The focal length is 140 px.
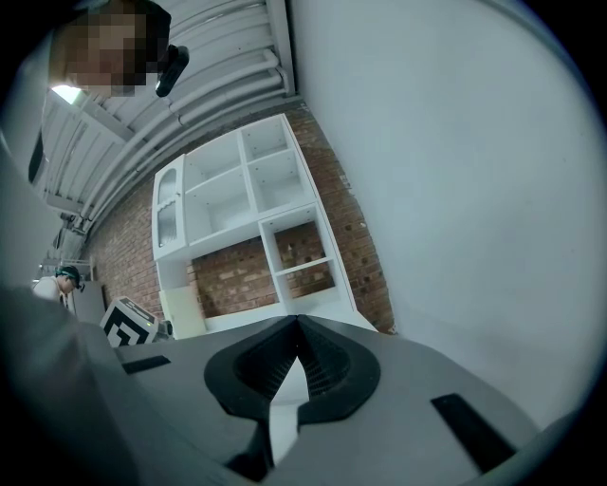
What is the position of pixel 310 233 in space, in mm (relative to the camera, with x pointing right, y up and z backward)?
(44, 65, -895)

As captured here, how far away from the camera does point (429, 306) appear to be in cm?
47.1

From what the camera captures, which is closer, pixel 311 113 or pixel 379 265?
pixel 379 265

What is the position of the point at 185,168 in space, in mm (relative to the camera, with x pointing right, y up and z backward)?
(-740, 470, -685)

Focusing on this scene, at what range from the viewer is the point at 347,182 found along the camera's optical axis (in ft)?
3.06

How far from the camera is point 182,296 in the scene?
66.3 cm

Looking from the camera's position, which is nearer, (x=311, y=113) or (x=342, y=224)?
(x=342, y=224)

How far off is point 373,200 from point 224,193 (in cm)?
87.6

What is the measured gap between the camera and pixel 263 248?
35.38 inches

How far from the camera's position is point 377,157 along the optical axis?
1.803 feet

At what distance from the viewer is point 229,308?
858mm

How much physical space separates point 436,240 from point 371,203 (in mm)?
433

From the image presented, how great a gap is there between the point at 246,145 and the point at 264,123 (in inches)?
6.86

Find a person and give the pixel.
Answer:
(63, 281)

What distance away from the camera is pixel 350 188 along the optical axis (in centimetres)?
92.6

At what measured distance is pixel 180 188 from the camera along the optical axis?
64.0cm

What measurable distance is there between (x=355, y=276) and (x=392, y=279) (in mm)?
224

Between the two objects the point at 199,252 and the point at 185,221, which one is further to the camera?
the point at 199,252
